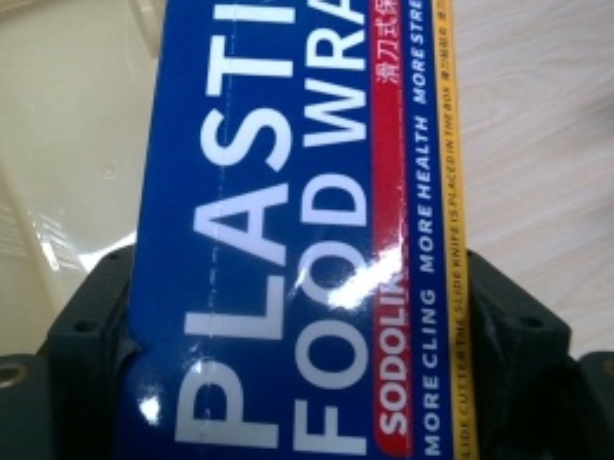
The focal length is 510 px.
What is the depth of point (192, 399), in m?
0.078
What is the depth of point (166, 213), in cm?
8.7
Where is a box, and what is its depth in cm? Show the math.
Position in the image: (296, 421)
Edge pixels: (138, 245), (464, 243)
Span in pixels = sqrt((464 - 138)^2 + (245 - 243)^2) = 326 px
True span ≈ 5.4 cm
Depth = focal length * true span / span in pixels = 510 * 5.4 / 326 = 8.4 cm
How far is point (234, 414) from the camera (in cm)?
7.8
